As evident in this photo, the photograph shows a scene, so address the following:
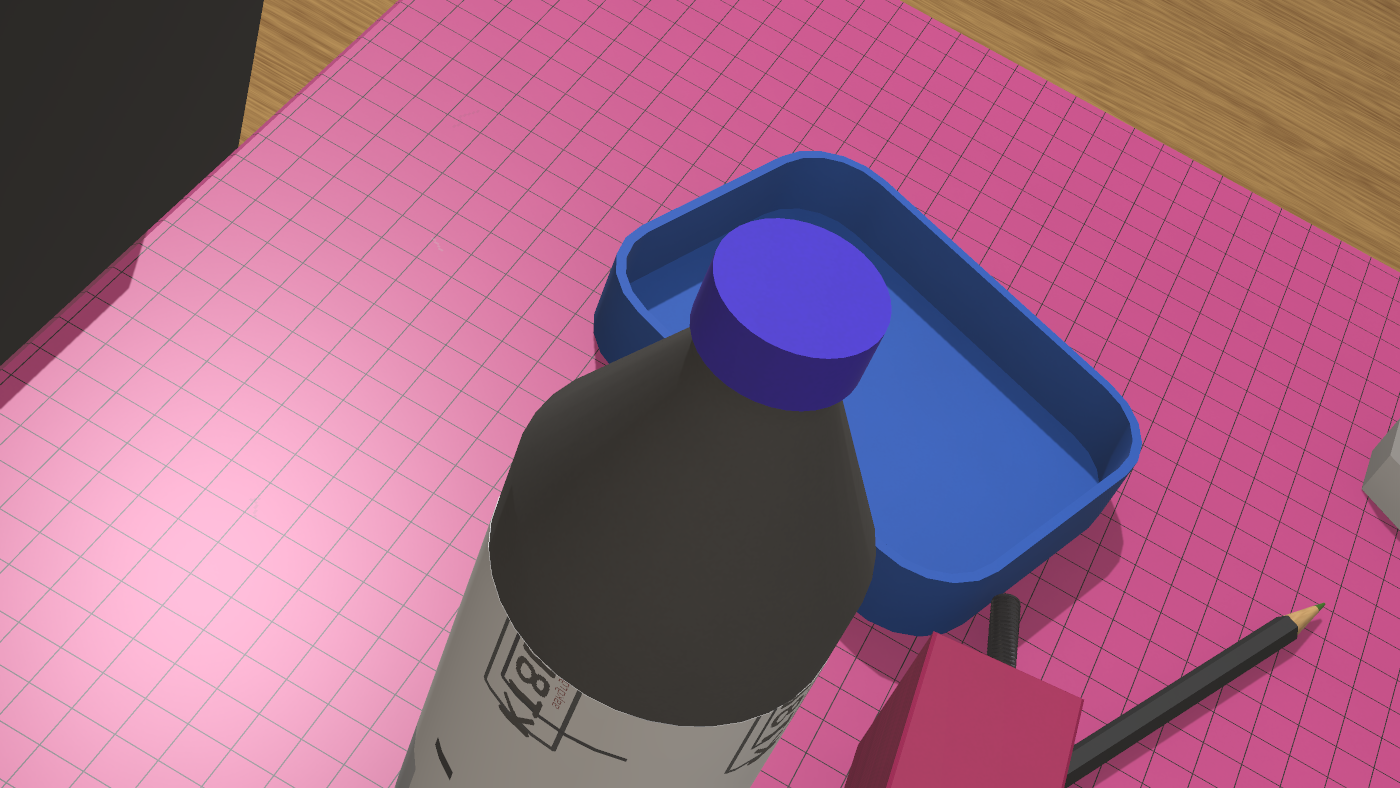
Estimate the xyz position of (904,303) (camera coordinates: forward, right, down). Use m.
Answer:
(0.623, 0.061, -0.027)

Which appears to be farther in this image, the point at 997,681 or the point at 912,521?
the point at 912,521

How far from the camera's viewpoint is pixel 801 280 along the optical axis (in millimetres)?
333

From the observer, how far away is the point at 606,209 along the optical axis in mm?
617

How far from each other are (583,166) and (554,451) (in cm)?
27.7

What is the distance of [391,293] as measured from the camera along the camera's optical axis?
1.873ft

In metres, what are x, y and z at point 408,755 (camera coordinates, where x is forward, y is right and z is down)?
(0.440, -0.061, 0.076)

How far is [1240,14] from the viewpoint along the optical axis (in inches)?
83.81

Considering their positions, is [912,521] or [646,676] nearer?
[646,676]

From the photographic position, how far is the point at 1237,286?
679 millimetres

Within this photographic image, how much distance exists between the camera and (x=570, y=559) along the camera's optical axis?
0.353 m

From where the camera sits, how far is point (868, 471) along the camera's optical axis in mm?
575

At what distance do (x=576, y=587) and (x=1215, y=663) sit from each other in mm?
265

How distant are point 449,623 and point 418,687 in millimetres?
20

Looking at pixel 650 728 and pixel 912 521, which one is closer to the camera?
pixel 650 728

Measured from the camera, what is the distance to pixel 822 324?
0.328 meters

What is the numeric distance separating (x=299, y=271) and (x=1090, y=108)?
0.965ft
